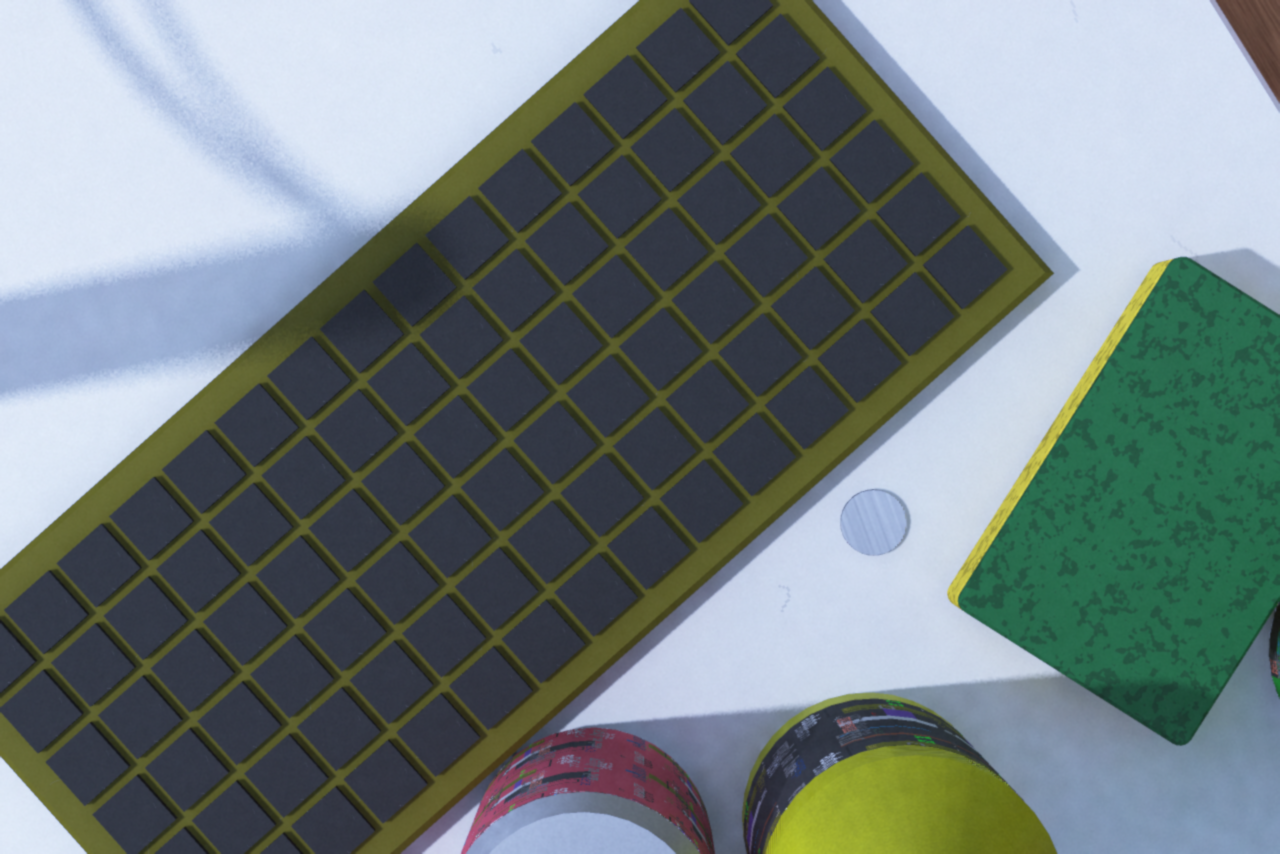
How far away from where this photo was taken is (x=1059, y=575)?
2.217ft

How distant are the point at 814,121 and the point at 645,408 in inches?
3.53

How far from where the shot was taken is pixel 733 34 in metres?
0.687

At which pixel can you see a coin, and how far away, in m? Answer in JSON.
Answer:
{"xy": [873, 522], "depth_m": 0.704}

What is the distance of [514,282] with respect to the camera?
2.258ft

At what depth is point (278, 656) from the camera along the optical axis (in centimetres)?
68.9

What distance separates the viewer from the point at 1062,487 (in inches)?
26.59

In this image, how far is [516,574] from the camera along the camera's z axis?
0.689m

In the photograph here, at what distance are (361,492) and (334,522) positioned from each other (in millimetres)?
11

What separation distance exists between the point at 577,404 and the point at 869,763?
0.151m

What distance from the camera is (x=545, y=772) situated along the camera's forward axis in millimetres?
629

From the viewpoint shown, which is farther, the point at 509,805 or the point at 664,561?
the point at 664,561

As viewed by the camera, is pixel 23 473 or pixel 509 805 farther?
pixel 23 473

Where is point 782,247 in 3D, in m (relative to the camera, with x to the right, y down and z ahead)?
(0.038, -0.048, 0.688)

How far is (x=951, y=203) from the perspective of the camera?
2.267 feet

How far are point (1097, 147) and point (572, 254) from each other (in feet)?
0.487

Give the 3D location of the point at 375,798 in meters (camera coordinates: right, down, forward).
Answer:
(-0.071, 0.100, 0.690)
